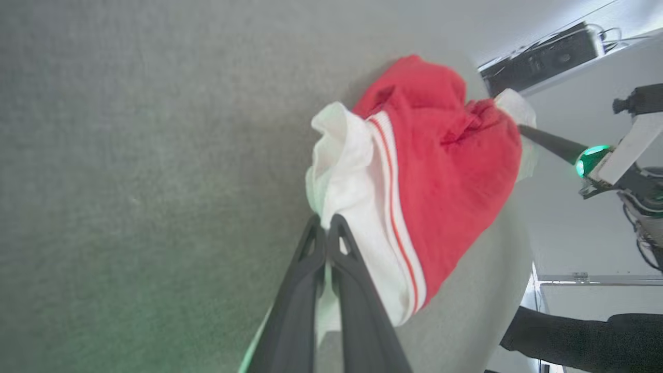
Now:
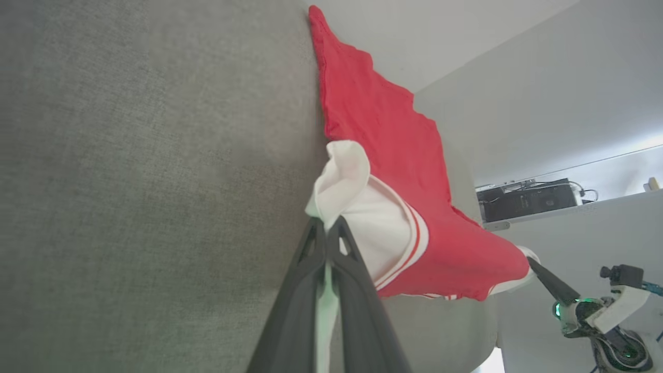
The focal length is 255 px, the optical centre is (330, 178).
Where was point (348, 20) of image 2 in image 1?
out of view
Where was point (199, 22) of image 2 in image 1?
out of view
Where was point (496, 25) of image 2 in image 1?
out of view
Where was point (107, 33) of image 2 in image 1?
out of view
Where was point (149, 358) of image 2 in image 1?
out of view
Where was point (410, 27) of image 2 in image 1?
out of view
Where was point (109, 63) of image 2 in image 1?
out of view
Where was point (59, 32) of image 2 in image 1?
out of view
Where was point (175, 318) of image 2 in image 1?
out of view
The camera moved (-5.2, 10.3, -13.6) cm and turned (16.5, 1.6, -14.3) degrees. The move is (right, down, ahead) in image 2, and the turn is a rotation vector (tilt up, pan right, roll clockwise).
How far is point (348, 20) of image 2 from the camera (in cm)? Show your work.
Same point in image 1: out of view, so can't triangulate
Depth ≈ 56.4 cm
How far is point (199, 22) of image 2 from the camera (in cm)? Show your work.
Same point in image 1: out of view, so can't triangulate
Depth ≈ 19.2 cm
